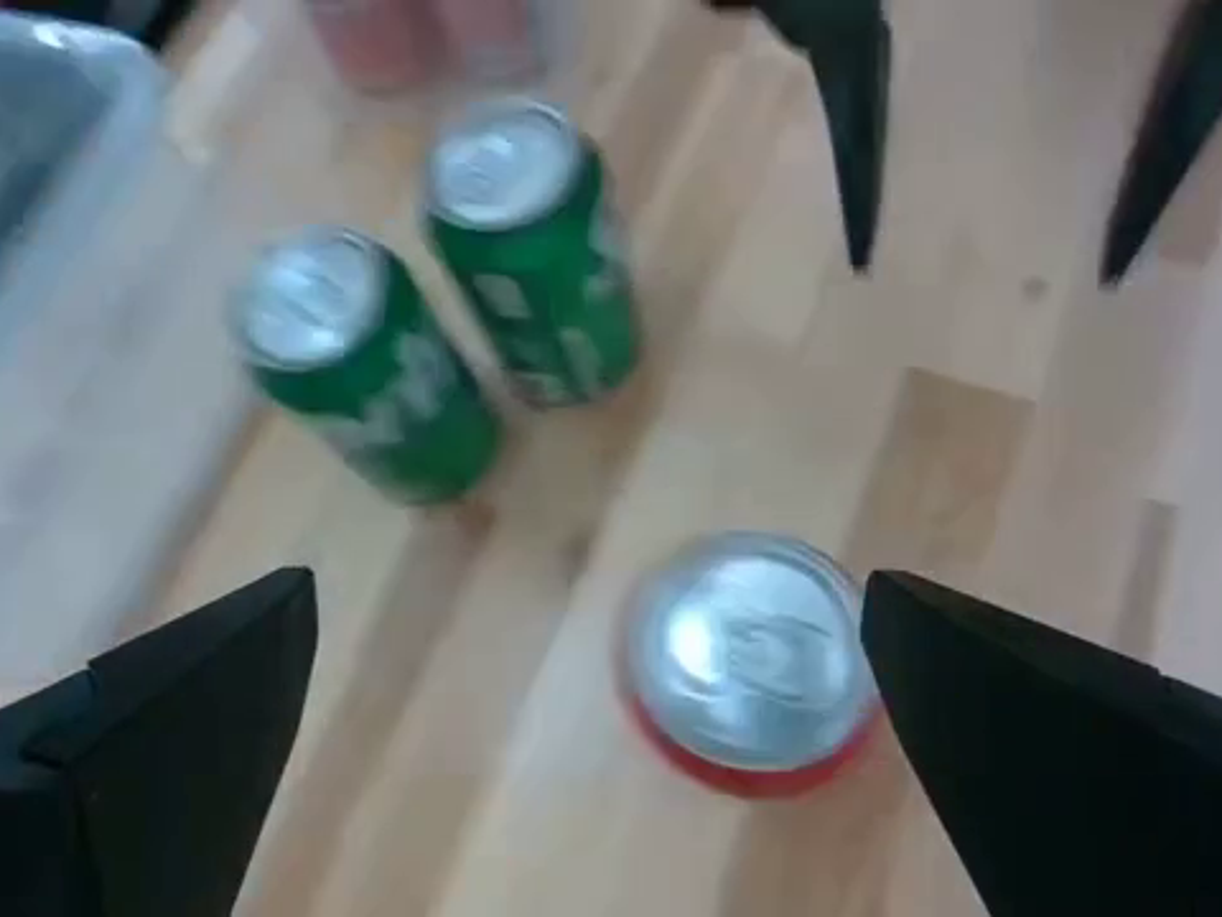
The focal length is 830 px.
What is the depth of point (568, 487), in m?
0.348
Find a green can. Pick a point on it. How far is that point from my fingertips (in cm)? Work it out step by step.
Where the fingertips would meet: at (590, 610), depth ≈ 11.0 cm
Green can: at (357, 365), depth ≈ 26.0 cm
Forward = object depth - fingertip depth = 26.0 - 11.0 = 15.0 cm
Right of the fingertips ≈ -6.0 cm
Down from the fingertips ≈ -5.1 cm
Total distance = √(forward² + right² + down²) = √(15.0² + (-6.0)² + (-5.1)²) = 16.9 cm
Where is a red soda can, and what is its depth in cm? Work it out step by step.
Pixel: (492, 59)
Edges: (449, 39), (540, 39)
Apparent size = 540 - 449 = 91 px
True size ≈ 4.8 cm
Depth = focal length × true size / apparent size = 830 × 4.8 / 91 = 43.8 cm
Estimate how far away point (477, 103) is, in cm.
43.9
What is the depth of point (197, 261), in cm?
45.1
